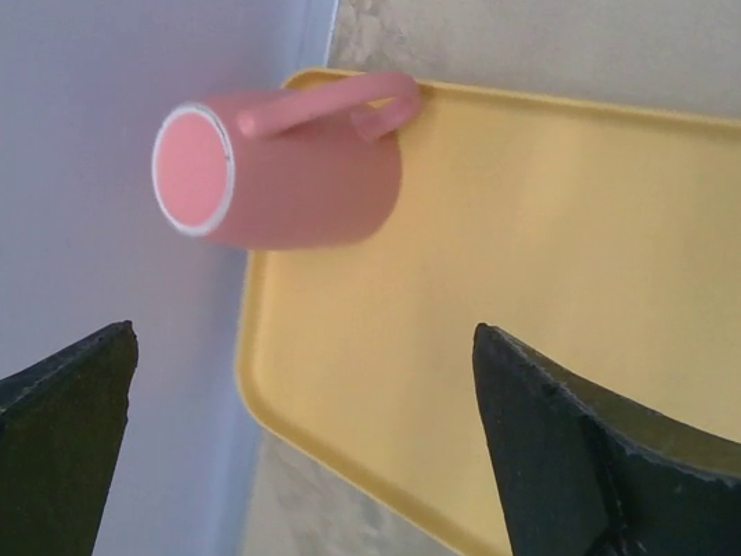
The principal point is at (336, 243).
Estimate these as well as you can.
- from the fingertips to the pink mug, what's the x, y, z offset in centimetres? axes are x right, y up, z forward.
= (-1.7, 5.8, 10.0)
